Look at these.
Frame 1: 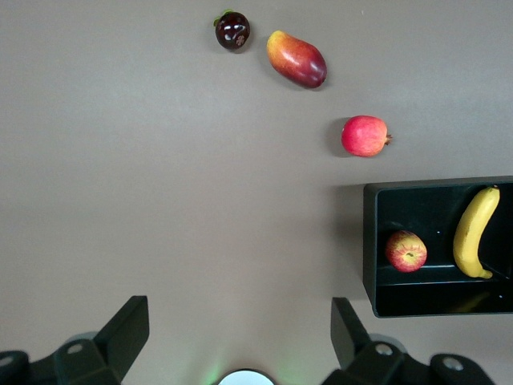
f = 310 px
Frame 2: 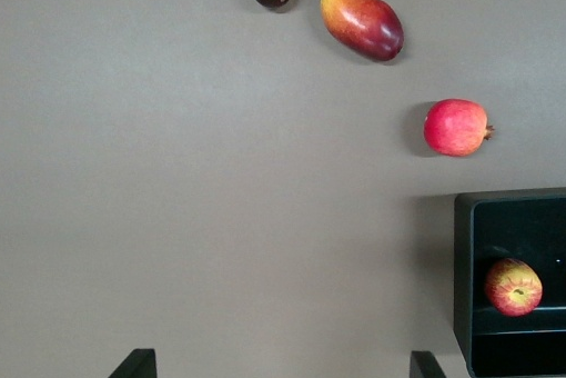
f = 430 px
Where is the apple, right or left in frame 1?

right

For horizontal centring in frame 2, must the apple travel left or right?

left

